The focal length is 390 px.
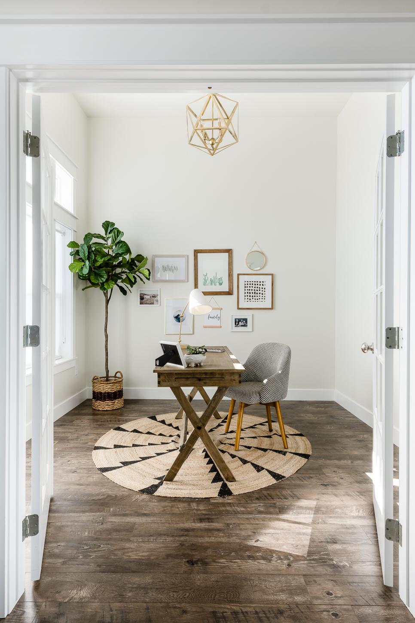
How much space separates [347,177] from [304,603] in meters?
4.32

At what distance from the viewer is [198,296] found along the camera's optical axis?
3.24 m

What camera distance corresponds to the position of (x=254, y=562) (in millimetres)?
1791

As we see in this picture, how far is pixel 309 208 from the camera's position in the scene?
500 cm

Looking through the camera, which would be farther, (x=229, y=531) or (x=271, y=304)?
(x=271, y=304)

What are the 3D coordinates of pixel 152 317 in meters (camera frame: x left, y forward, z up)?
(0.71, 5.05, -0.07)

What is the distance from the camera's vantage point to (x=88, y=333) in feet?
16.8

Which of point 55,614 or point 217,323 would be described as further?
point 217,323

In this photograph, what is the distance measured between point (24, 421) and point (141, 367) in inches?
138

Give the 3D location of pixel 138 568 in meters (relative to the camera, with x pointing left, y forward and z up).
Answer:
(0.31, 1.75, -1.16)

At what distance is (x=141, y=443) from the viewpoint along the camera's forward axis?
132 inches

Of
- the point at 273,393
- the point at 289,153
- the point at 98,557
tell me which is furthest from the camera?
the point at 289,153

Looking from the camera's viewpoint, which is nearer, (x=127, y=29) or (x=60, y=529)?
(x=127, y=29)

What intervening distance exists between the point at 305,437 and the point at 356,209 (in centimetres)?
256

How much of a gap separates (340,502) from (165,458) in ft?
4.28

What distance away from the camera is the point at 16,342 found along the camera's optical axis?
4.98 ft

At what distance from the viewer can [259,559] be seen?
71.2 inches

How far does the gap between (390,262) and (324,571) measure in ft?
4.59

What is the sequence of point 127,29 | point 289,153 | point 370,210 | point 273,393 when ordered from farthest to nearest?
point 289,153 > point 370,210 > point 273,393 > point 127,29

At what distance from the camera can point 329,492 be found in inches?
97.0

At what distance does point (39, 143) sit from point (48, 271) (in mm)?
656

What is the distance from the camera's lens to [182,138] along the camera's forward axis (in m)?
5.01

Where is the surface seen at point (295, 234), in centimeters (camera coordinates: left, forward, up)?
(-114, 500, 99)
